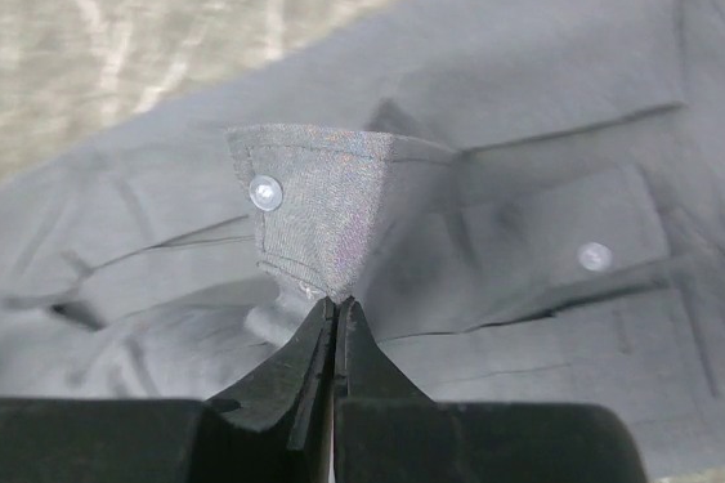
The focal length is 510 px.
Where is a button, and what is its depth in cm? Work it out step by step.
Pixel: (264, 189)
Edge pixels: (265, 175), (265, 210)
Apparent size = 210 - 175 = 35 px
Real size ~ 1.1 cm
Distance from the camera = focal length * real size / apparent size = 510 * 1.1 / 35 = 16.0 cm
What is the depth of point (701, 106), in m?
0.221
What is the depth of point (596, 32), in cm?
23.2
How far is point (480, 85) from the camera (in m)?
0.246
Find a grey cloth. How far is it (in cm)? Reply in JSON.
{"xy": [547, 107], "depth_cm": 23.7}
